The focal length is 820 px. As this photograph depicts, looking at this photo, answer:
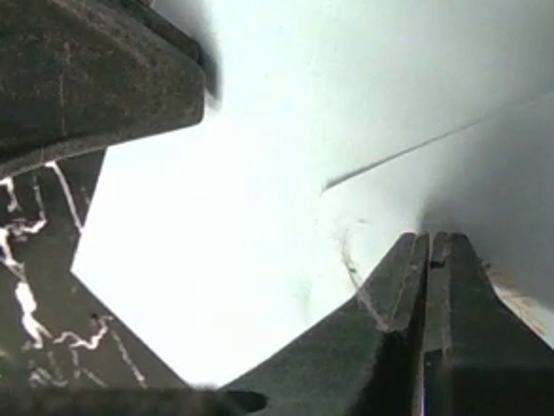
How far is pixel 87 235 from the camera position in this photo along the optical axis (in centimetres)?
24.2

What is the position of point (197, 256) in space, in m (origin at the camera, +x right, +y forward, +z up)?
(-0.018, 0.209, -0.011)

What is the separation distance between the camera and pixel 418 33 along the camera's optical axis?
0.13 metres

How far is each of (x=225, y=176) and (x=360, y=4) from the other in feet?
0.20

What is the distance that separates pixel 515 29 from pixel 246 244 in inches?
3.64

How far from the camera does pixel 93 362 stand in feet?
0.97

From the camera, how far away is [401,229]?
0.505 ft

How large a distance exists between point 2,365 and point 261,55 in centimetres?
24.1

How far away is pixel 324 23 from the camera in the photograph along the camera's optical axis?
0.14 m

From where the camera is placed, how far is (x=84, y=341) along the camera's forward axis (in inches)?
11.44

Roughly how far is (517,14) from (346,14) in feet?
0.10

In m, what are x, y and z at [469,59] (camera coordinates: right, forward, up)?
(0.030, 0.125, 0.023)

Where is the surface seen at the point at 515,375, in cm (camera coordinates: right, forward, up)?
(1.0, 3.3, -0.7)

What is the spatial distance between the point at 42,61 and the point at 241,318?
0.09 metres

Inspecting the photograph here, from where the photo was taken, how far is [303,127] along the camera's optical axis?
6.19 inches

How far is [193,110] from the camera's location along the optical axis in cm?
16.5

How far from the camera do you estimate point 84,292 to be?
0.27 m
